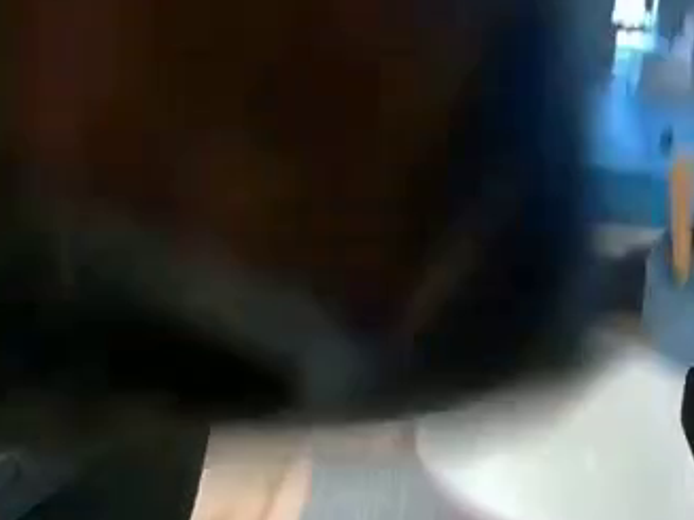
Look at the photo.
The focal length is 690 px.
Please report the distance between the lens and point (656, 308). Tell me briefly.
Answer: Maybe 51.6 centimeters.
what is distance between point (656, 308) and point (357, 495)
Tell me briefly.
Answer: Straight line: 26.7 centimeters.
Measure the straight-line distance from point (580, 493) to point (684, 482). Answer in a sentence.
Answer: It's about 6.3 centimeters.
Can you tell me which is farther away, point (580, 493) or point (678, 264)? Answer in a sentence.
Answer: Point (678, 264) is the farther one.
